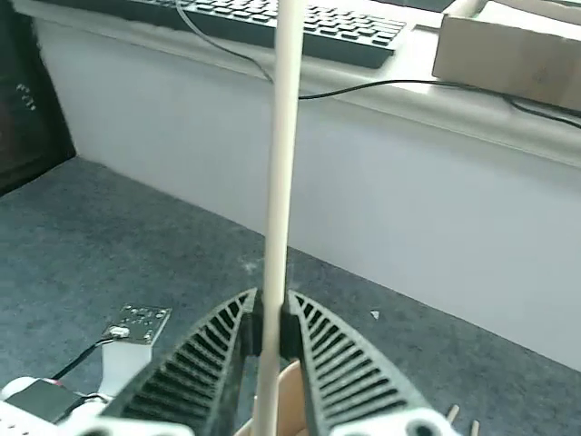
Q1. I want to know how far the surface at (4, 120) is from the camera. A rough figure will do.
A1. 25 in

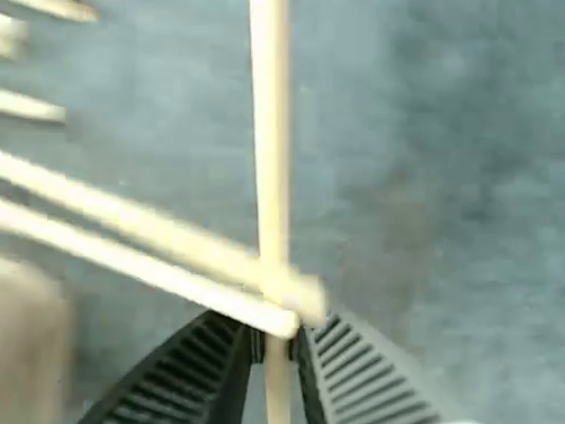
Q2. I want to know how far the surface at (86, 75) is from the camera. A rough figure will do.
A2. 6 in

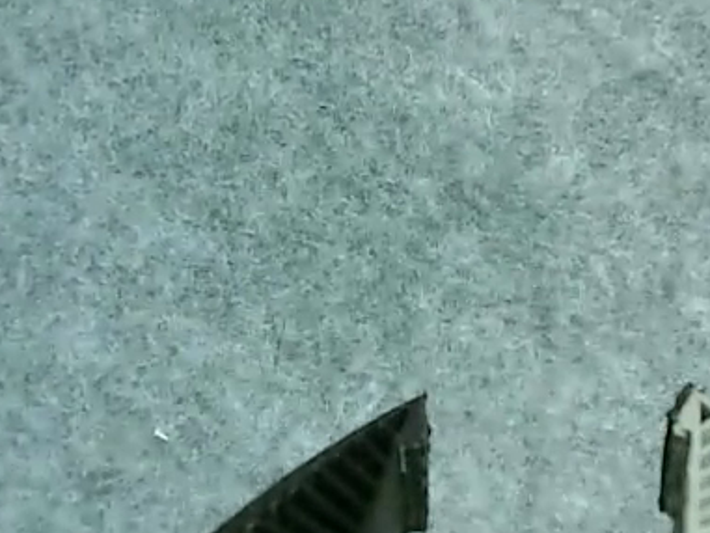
Q3. I want to know how far the surface at (336, 351) is from the camera. A rough figure will do.
A3. 7 in

